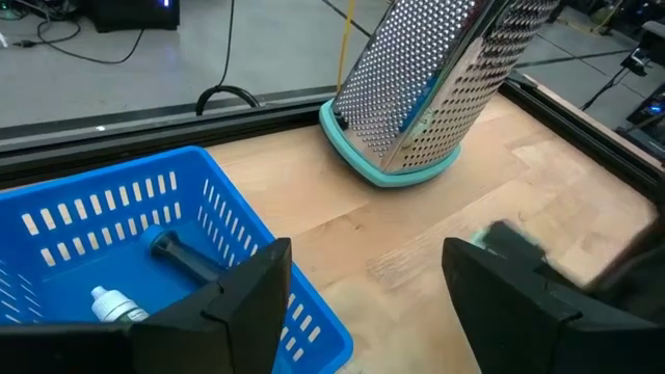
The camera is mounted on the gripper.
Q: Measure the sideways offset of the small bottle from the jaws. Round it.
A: 12 centimeters to the left
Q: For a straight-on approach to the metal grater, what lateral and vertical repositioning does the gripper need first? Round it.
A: 6 centimeters to the right; 4 centimeters up
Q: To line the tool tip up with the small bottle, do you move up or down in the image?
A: down
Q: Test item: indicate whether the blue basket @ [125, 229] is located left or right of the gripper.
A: left
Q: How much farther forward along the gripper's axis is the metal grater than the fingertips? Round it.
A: 16 centimeters
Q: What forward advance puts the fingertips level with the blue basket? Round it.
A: 9 centimeters
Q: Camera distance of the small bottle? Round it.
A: 17 centimeters
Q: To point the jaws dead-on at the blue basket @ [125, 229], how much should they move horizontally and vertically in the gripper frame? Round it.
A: 14 centimeters to the left; 4 centimeters down
